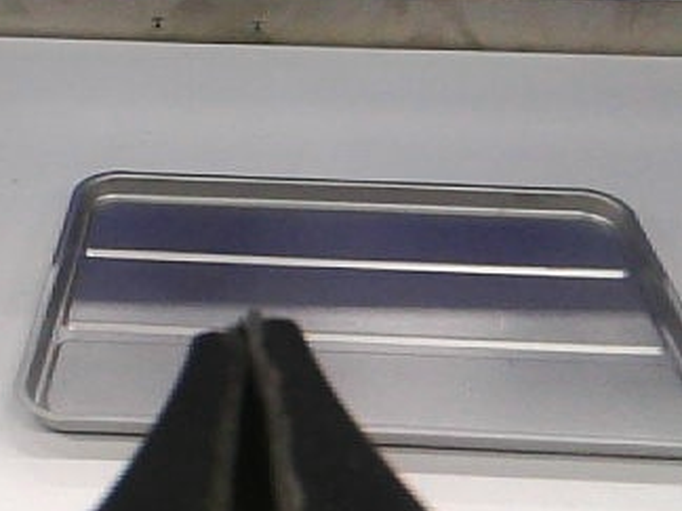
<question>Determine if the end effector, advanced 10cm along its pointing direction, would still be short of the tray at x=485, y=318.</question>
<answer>Yes</answer>
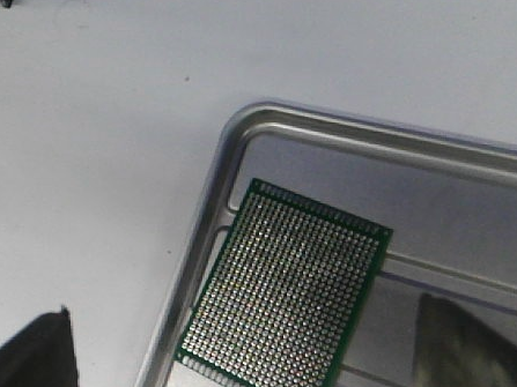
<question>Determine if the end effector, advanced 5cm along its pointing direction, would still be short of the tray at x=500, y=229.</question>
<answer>Yes</answer>
